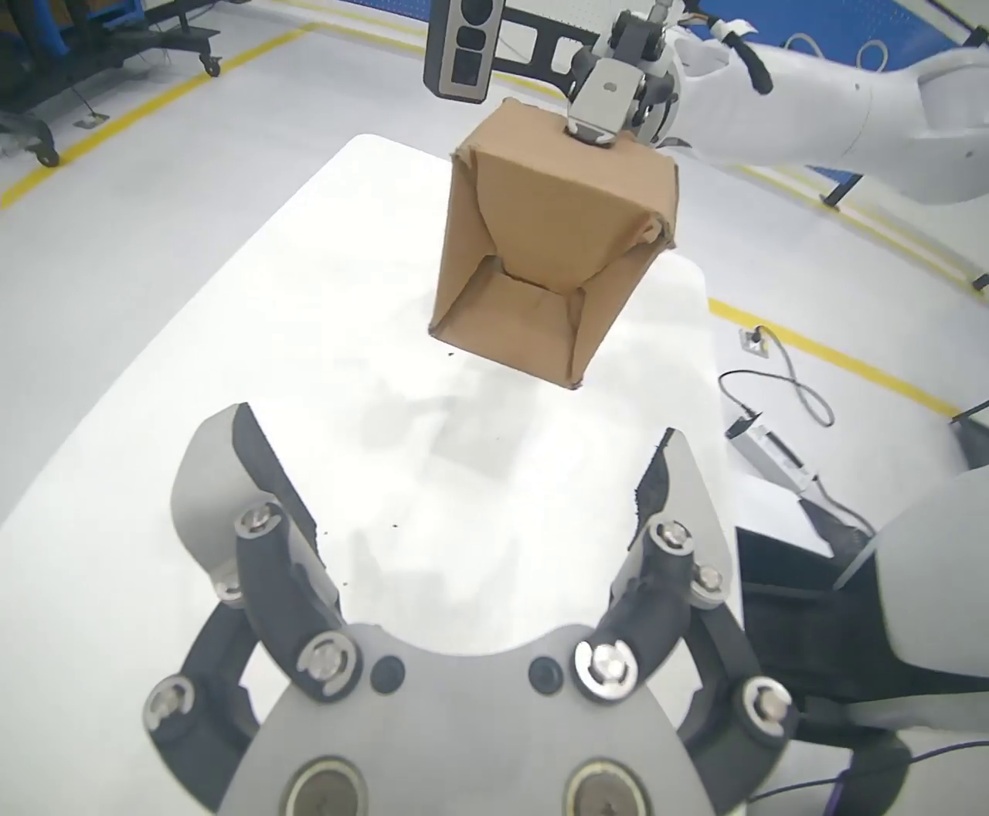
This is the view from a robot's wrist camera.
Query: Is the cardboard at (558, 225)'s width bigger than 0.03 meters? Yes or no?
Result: Yes
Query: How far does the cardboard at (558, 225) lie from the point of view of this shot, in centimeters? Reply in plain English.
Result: Measured from the camera, the cardboard at (558, 225) is 12.4 centimeters away.
